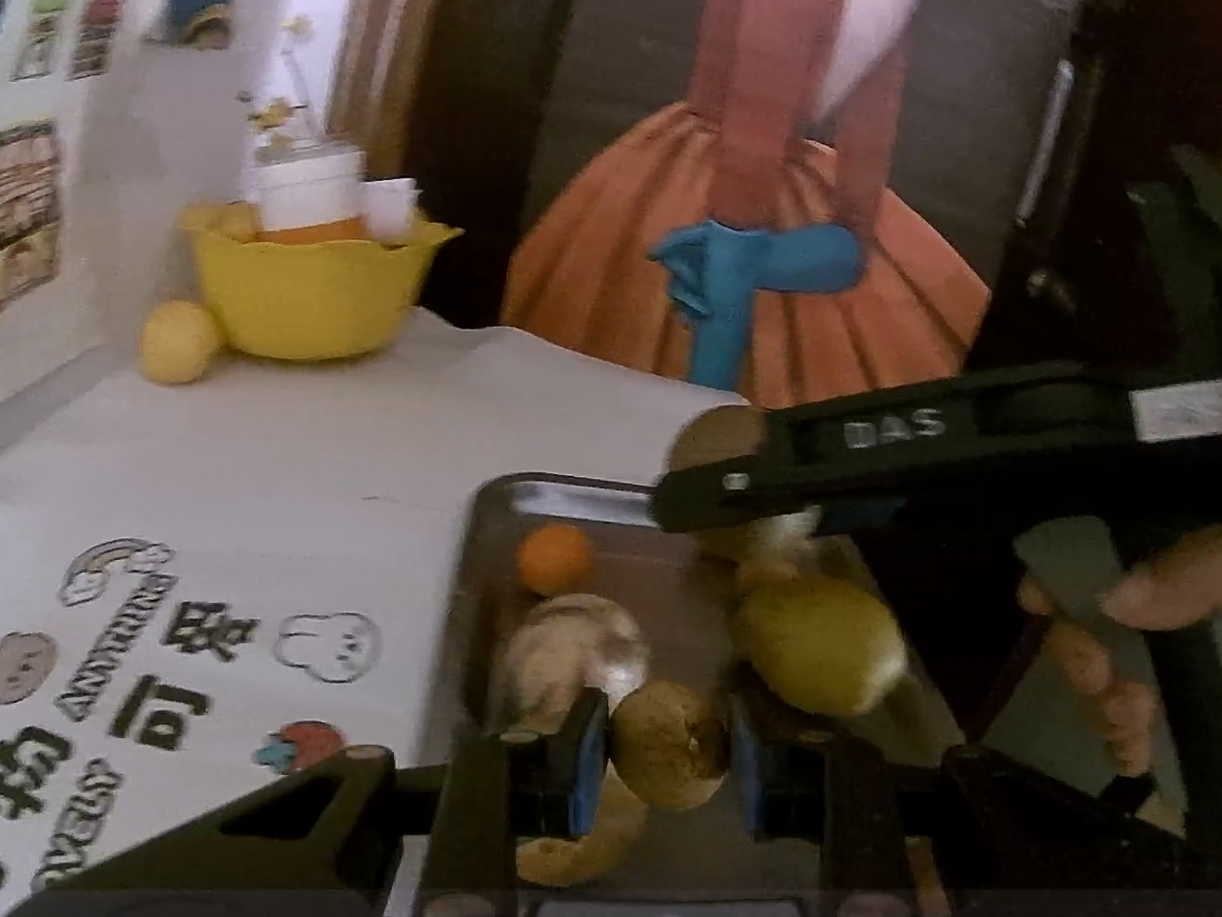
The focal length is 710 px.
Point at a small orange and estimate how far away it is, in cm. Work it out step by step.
Location: (557, 552)
Edge pixels: (516, 560), (592, 560)
Span in pixels = 592 − 516 = 76 px
True span ≈ 3.3 cm
Depth = focal length × true span / span in pixels = 710 × 3.3 / 76 = 30.8 cm
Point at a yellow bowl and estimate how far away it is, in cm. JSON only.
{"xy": [329, 299], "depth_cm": 41.2}
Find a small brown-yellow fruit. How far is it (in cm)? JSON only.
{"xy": [668, 733], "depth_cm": 13.1}
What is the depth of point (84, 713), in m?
0.175
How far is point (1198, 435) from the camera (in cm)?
12.8
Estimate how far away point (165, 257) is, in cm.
39.7
